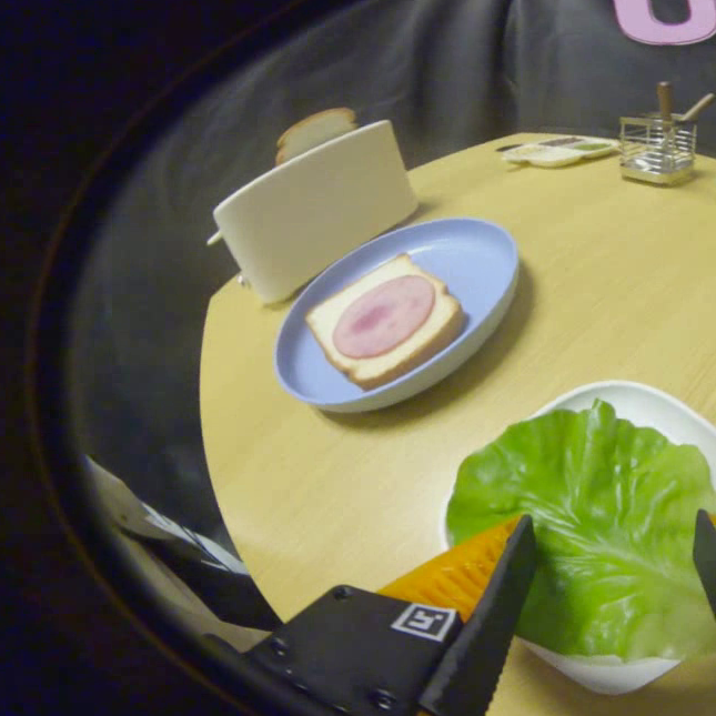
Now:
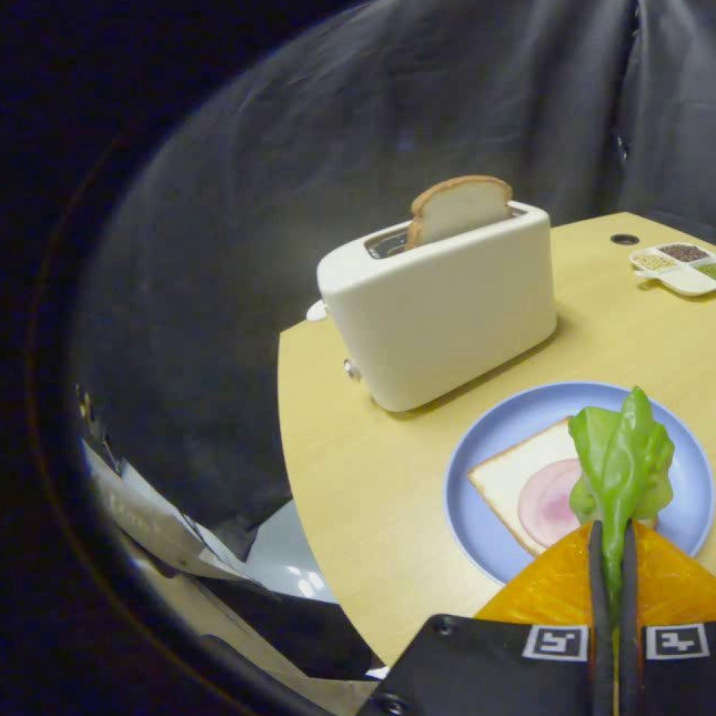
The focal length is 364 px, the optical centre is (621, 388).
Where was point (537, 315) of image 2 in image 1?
[395, 200]
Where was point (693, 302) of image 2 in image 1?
[558, 169]
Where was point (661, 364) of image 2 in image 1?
[511, 214]
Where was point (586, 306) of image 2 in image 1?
[452, 193]
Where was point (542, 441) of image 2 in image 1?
[375, 274]
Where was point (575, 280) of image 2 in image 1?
[449, 180]
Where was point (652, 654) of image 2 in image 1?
on the gripper
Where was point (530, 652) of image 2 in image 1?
on the gripper
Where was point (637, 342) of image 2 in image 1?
[494, 205]
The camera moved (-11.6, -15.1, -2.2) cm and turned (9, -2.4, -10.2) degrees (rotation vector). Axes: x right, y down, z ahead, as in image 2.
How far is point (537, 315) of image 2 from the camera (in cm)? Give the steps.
Same point in image 1: (395, 200)
Lens distortion: too large to triangulate
Estimated depth ~ 37.0 cm
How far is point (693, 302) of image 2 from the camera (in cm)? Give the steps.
Same point in image 1: (558, 169)
Lens distortion: too large to triangulate
Estimated depth ~ 50.2 cm
